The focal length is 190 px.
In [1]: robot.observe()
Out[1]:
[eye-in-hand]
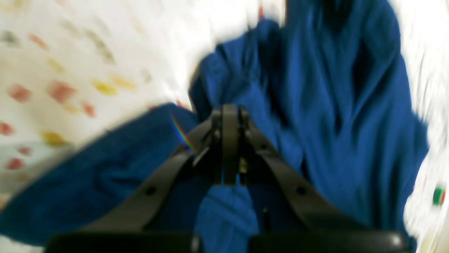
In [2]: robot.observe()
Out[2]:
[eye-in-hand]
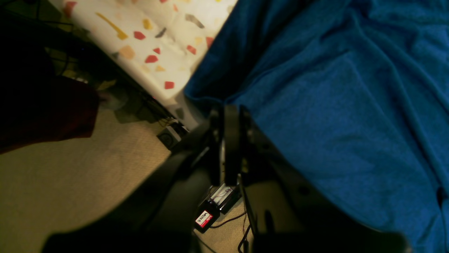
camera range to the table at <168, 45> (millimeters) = 176
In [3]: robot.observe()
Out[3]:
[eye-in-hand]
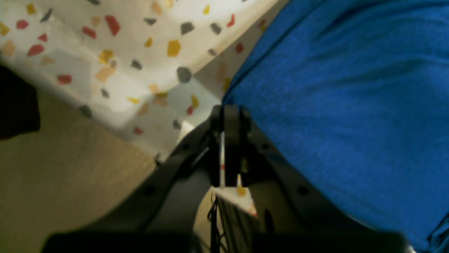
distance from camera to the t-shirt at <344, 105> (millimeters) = 192
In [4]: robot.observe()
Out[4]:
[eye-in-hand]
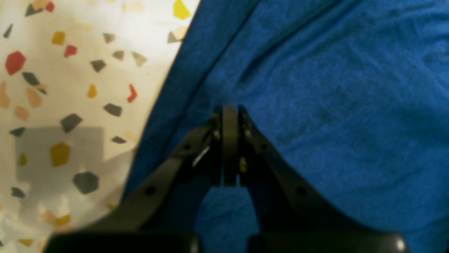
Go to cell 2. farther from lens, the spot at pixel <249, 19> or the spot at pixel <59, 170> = spot at pixel <59, 170>
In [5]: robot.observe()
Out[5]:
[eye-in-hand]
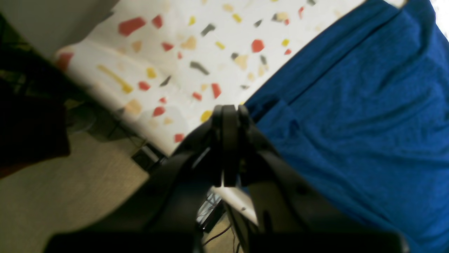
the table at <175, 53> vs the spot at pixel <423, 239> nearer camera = table at <175, 53>
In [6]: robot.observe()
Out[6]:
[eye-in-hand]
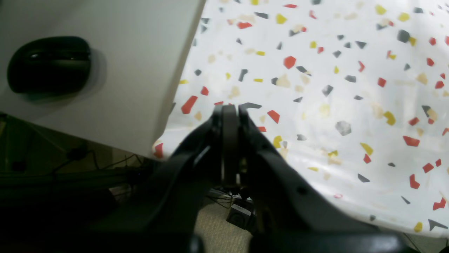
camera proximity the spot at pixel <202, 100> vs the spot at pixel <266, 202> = spot at pixel <266, 202>
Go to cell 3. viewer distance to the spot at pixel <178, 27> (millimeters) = 161
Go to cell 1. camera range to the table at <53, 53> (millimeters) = 127
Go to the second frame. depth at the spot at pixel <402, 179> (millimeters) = 188
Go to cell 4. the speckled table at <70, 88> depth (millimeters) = 116
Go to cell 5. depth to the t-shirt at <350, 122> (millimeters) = 212
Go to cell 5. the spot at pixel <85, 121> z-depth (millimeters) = 816
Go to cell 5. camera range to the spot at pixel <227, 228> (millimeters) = 999
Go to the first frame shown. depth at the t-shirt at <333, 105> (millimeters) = 225
